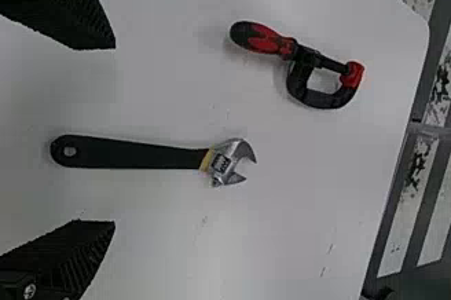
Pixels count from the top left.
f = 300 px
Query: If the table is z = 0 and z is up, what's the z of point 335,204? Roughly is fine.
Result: It's 0 centimeters up.
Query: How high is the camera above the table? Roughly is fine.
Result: It's 25 centimeters up.
